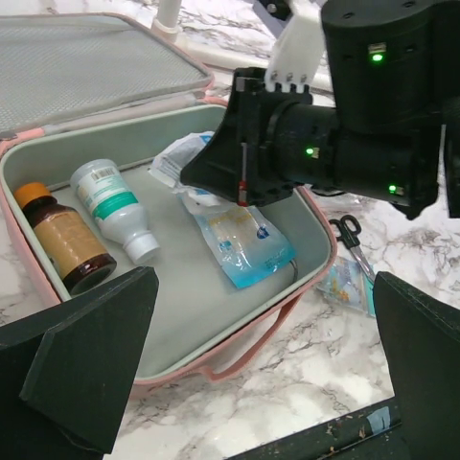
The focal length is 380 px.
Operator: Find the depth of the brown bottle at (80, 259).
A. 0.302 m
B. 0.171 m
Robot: A
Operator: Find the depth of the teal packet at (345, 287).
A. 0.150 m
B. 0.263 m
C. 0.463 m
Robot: C
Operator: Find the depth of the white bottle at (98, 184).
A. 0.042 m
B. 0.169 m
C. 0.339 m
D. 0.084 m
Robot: C
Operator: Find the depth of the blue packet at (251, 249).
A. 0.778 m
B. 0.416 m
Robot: B
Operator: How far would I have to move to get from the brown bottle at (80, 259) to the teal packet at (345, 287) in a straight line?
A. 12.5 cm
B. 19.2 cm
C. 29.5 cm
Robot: C
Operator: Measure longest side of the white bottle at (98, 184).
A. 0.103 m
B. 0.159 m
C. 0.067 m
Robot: A
